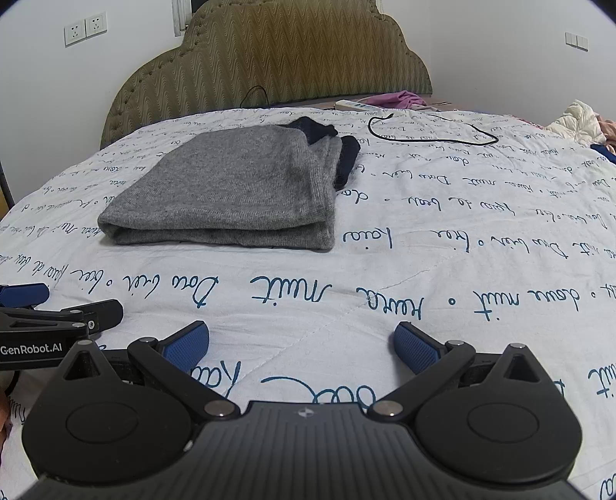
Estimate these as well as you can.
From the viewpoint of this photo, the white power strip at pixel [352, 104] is 93 cm away.
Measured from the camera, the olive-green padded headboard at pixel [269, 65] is 104 cm away.
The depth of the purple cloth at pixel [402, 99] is 90 cm.
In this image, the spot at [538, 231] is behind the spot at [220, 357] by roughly 7 cm.
